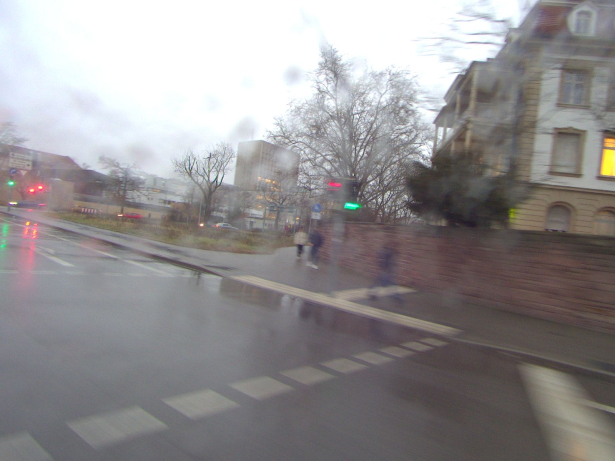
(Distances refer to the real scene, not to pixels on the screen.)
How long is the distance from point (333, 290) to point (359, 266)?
7244mm

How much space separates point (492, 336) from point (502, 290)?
419 centimetres

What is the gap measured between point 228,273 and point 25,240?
112ft

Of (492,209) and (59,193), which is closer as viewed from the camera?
(492,209)

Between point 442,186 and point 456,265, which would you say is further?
point 456,265

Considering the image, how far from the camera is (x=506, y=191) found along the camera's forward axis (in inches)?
476

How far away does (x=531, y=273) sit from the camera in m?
10.6

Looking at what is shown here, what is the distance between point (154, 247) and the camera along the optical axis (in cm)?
1751

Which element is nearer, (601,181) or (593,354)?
(593,354)

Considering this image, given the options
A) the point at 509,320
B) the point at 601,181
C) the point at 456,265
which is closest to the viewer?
the point at 509,320

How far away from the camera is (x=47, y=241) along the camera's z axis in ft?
124

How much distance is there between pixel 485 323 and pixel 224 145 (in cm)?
4330

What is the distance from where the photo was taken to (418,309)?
32.1 feet

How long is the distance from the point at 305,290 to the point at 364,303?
1.93 metres

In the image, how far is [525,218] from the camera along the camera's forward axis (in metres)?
24.3

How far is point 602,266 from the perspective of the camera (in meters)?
9.29

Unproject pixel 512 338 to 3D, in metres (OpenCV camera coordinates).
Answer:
(4.18, 2.12, 7.51)

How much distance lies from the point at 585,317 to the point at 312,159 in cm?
2775

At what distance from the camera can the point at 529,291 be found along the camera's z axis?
10582 mm

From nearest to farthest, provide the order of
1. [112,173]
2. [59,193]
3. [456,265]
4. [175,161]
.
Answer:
[456,265] < [59,193] < [175,161] < [112,173]

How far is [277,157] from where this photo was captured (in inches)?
1469

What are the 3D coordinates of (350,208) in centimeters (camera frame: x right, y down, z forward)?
(116, -56, 1012)

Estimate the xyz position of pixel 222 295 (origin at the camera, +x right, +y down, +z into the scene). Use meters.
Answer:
(-1.97, 1.44, 8.82)
